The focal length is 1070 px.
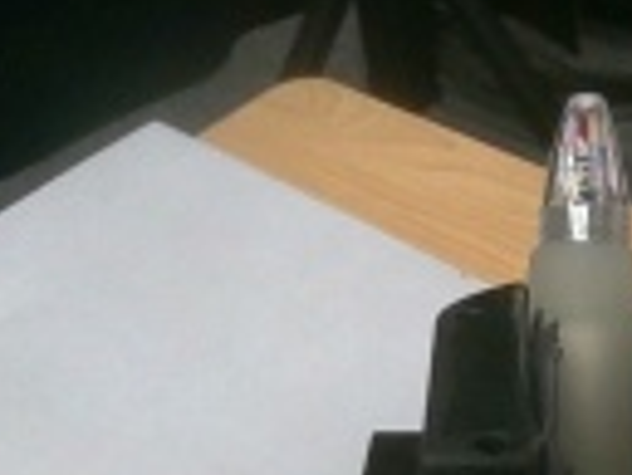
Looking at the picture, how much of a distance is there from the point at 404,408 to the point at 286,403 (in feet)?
0.143

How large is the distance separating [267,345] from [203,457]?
0.183 feet

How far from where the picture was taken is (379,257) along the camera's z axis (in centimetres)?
44.4

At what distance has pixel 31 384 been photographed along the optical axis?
420mm

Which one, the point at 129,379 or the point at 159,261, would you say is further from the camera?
the point at 159,261

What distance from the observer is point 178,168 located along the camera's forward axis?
0.517 metres

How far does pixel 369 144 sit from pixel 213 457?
21.7 cm

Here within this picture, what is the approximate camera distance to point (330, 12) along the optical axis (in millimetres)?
1491

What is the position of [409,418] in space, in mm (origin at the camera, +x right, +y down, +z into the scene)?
(33, 64, 373)

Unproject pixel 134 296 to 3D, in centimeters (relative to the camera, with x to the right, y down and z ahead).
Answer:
(-7.2, 2.5, 44.9)

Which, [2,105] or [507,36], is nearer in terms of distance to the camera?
[2,105]

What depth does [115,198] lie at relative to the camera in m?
0.506

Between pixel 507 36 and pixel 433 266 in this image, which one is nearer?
pixel 433 266

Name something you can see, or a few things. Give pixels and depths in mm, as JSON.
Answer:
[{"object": "frosted white pen", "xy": [580, 379], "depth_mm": 91}]

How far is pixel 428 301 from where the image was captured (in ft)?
1.372

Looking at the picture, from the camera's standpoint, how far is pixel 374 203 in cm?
50.4

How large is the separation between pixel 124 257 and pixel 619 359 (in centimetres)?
39.4

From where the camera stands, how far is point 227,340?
421 millimetres
